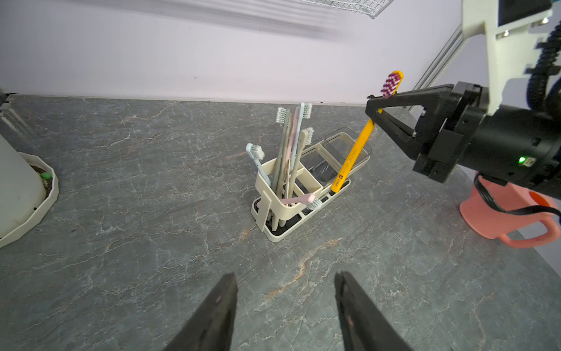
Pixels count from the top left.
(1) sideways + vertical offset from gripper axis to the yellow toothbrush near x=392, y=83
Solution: right by 11.4 centimetres, up by 7.3 centimetres
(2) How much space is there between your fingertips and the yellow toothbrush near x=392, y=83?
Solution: ~20.9 centimetres
